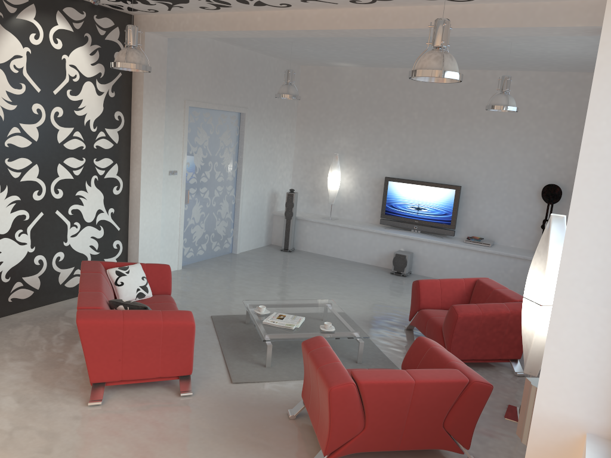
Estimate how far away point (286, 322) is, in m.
5.508
